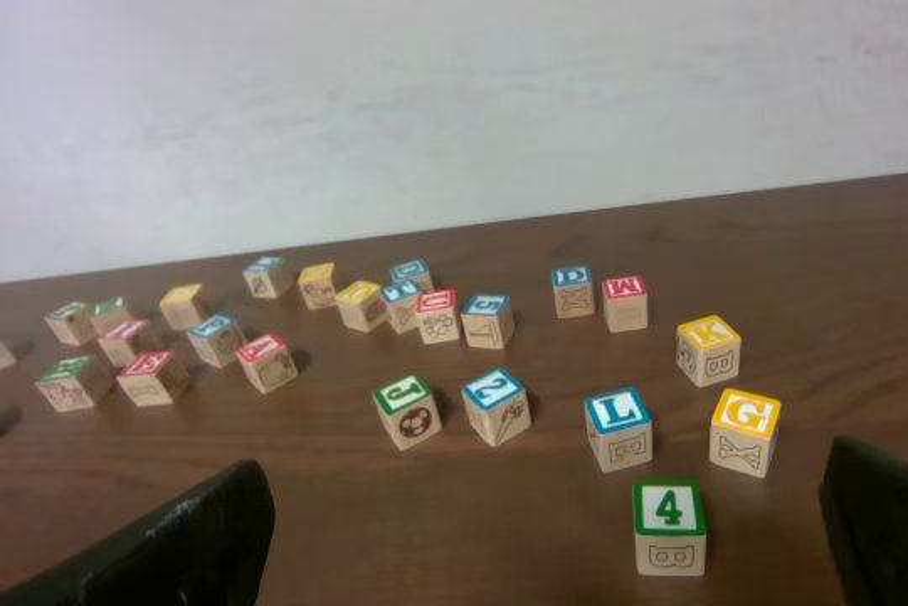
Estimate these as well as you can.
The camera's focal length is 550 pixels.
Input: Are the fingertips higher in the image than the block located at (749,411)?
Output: No.
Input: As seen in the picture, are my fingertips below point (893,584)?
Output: No.
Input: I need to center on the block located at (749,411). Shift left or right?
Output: Right.
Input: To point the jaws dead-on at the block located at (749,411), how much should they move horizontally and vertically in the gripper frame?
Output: Right 113 mm, then down 102 mm.
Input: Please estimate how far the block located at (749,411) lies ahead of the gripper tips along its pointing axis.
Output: 167 mm.
